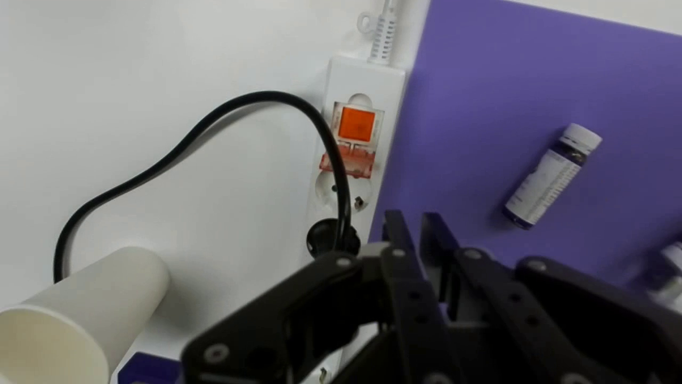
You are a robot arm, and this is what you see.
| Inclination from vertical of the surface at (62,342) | 89 deg |
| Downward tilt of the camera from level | 69 deg |
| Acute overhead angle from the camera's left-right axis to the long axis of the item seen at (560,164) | 61 deg |
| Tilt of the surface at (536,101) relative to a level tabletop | 1 deg |
